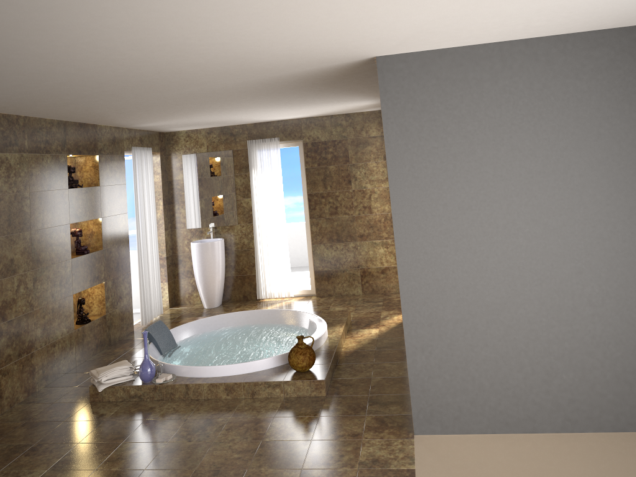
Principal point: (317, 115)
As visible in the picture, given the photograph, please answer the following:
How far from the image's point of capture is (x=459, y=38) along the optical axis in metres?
3.38

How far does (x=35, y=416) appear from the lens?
429 centimetres

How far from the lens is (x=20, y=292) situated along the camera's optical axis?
4.75 meters

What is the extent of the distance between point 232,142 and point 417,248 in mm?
4665

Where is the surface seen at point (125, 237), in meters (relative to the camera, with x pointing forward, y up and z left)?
(6.57, -1.50, 2.36)

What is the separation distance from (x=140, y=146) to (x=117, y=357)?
8.69 ft

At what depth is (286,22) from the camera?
2673 millimetres

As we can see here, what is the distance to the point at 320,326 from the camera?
5.33 m

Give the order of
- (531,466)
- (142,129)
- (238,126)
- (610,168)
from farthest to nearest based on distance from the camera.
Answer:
1. (238,126)
2. (142,129)
3. (610,168)
4. (531,466)

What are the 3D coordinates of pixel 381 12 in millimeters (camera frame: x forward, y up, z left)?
(2647, 505, -311)

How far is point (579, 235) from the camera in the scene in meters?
3.42

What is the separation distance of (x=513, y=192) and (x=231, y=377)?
2.74 meters

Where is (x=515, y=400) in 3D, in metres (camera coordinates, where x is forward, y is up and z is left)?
(3.40, -1.81, -1.25)

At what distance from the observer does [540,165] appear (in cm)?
349

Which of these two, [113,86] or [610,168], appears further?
[113,86]

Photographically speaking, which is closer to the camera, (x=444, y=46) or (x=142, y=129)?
(x=444, y=46)

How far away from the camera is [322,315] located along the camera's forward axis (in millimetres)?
6015

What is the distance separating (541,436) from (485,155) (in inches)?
69.2

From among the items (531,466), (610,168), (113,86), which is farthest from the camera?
(113,86)

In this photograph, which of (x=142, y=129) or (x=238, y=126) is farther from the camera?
(x=238, y=126)

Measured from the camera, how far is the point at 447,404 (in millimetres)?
3457

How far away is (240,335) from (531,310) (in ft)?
10.9

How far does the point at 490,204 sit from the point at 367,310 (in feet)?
11.6
